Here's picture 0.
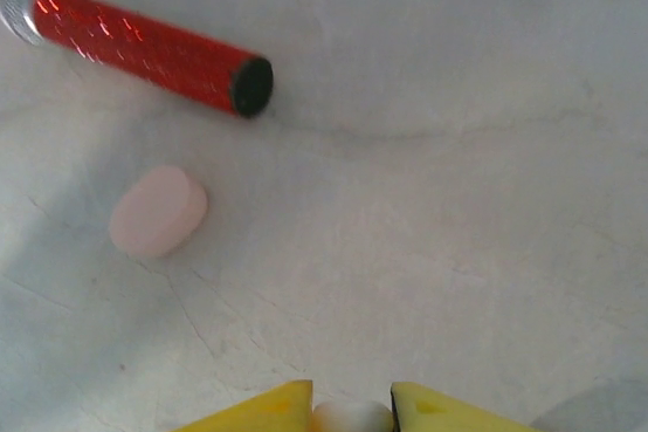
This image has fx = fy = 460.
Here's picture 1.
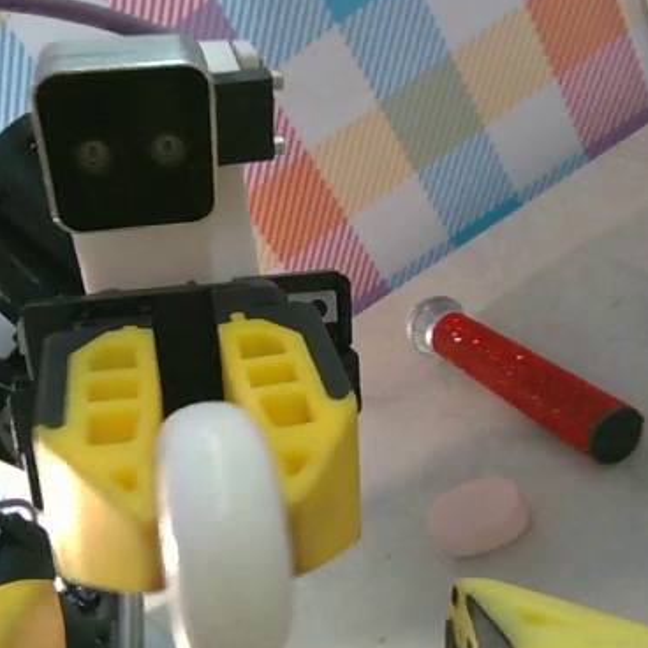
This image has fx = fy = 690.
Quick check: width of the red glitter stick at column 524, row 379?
approximately 3.9 centimetres
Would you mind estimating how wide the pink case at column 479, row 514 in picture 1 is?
approximately 5.9 centimetres
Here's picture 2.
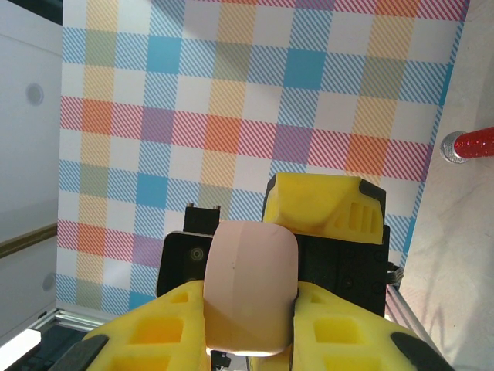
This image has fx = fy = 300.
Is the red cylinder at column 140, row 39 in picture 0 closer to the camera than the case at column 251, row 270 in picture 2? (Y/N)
N
